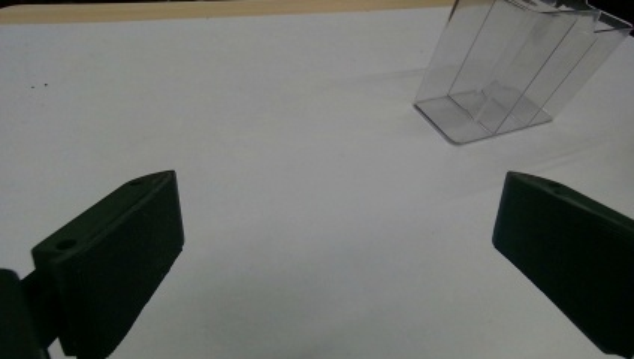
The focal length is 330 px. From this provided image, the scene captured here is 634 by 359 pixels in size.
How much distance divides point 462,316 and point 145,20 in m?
0.376

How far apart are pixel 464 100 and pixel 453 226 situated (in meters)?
0.094

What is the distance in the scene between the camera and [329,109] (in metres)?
0.265

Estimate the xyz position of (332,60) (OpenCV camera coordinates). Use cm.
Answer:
(1.5, -11.8, 32.1)

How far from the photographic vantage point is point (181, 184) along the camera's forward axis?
0.195 m

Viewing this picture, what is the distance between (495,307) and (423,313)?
1.60 inches

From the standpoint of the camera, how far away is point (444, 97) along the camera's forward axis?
0.815 feet

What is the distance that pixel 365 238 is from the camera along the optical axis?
187 mm

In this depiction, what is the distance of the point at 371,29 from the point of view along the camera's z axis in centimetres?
38.0

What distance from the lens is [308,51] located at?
325mm

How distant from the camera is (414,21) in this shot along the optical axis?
41.3 centimetres

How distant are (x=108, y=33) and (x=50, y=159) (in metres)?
0.164

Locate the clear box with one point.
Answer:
(516, 68)

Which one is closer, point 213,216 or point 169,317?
point 169,317

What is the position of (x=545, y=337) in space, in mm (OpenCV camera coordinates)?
(114, 79, 161)

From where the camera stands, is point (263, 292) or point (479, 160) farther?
point (479, 160)

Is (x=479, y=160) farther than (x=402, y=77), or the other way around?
(x=402, y=77)

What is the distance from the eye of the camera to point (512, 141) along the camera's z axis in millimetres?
270
